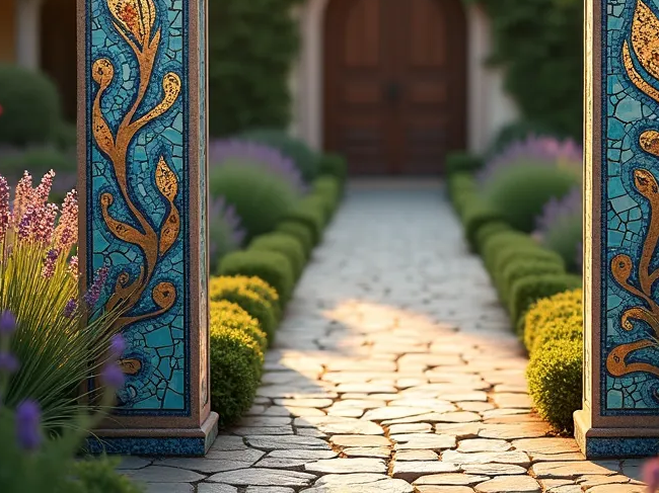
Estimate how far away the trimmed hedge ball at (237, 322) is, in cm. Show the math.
Opposite edges: (210, 314), (265, 333)
Actual size ≈ 29.1 cm
Size in the image = √((265 − 210)² + (333 − 314)²) = 58 px
Focal length ≈ 1110 px
Distance = focal length × actual size ÷ size in the image = 1110 × 29.1 ÷ 58 = 556.9 cm
